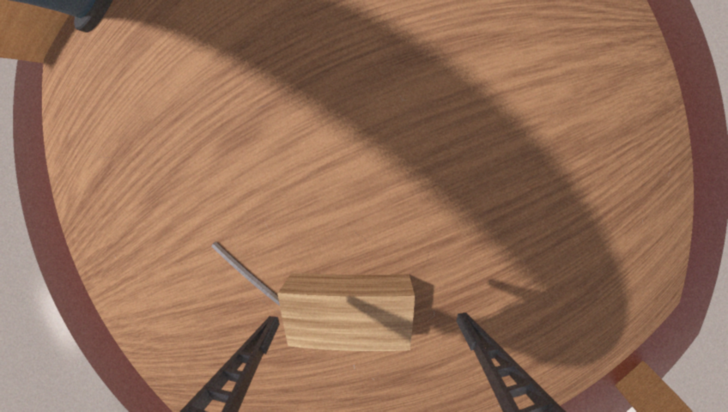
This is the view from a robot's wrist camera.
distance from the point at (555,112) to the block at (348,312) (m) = 0.206
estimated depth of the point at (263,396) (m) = 0.215
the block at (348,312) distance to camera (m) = 0.152
